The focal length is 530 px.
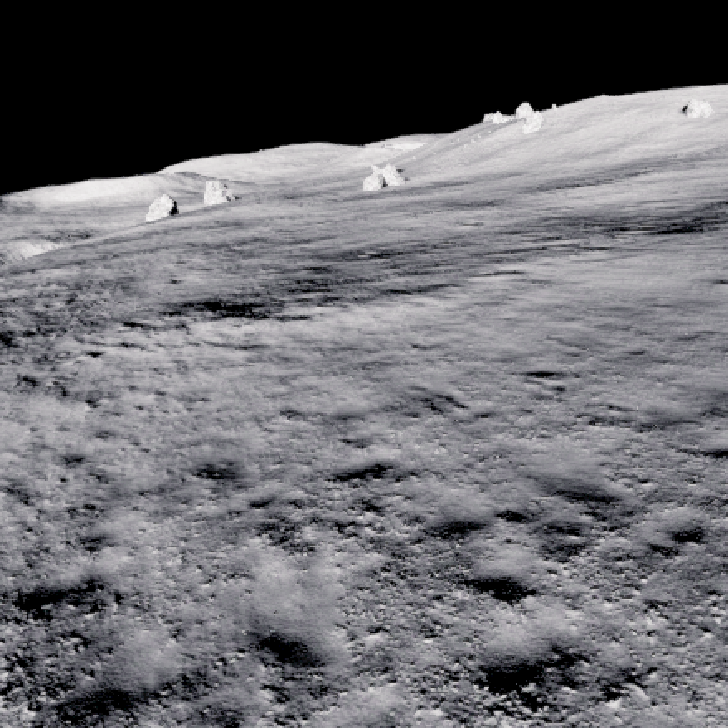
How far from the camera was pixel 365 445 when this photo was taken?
9.45 meters

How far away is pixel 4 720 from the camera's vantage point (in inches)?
228

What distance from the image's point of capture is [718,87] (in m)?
71.3

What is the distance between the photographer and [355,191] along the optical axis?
2915 inches

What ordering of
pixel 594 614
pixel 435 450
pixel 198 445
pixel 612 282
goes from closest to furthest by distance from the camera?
pixel 594 614 → pixel 435 450 → pixel 198 445 → pixel 612 282

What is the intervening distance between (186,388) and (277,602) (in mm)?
8227

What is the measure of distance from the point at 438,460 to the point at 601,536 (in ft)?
9.31

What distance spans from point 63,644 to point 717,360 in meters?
11.4

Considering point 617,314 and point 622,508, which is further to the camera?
point 617,314

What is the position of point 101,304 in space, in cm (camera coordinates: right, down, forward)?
(-1220, -294, 2633)

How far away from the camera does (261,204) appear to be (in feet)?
239

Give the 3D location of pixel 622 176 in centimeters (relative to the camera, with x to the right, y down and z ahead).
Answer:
(2324, -1685, 4431)

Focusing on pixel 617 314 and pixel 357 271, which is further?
pixel 357 271

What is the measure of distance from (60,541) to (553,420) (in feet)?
25.8

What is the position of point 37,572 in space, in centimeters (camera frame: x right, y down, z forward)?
(-433, 276, 788)

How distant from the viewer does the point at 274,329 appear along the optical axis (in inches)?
691

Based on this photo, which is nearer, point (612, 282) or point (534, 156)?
point (612, 282)

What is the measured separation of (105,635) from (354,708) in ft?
10.4

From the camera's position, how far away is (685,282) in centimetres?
1495

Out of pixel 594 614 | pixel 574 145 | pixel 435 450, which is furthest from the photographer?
pixel 574 145

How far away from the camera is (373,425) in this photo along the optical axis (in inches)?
397

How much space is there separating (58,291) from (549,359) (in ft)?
98.1

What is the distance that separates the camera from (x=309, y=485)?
28.3 feet
